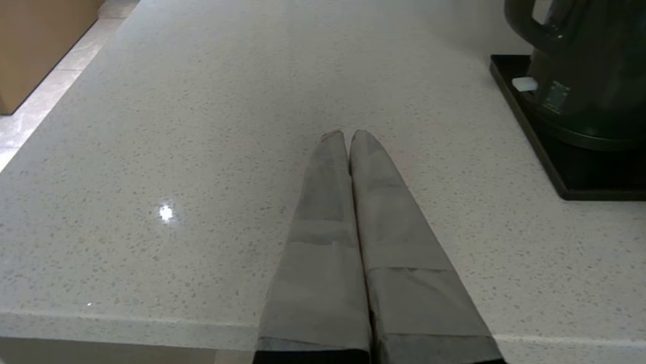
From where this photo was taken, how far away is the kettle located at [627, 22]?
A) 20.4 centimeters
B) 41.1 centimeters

B

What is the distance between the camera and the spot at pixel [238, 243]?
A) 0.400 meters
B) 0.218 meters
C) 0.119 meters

A

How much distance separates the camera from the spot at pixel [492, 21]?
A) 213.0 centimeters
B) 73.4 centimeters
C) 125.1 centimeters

B

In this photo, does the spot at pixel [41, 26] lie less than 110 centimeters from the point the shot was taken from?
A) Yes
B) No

B

